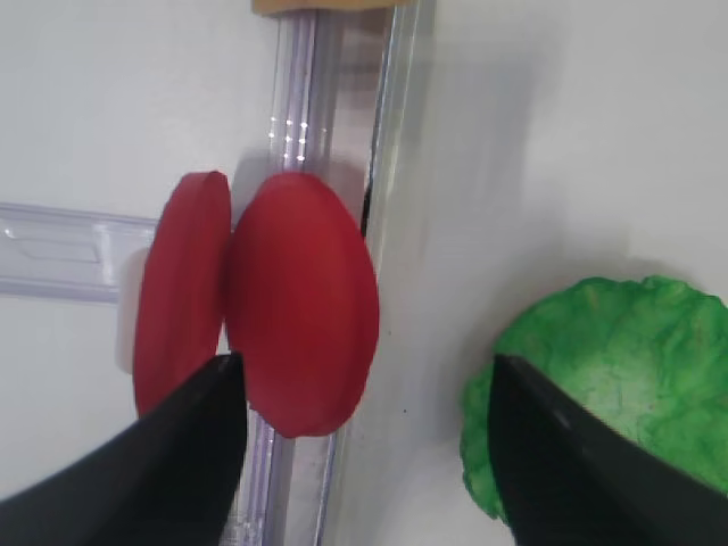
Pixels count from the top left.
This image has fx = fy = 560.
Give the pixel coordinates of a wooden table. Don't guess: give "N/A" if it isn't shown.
N/A
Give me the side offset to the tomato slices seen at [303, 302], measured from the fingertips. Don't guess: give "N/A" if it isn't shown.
0.018 metres left
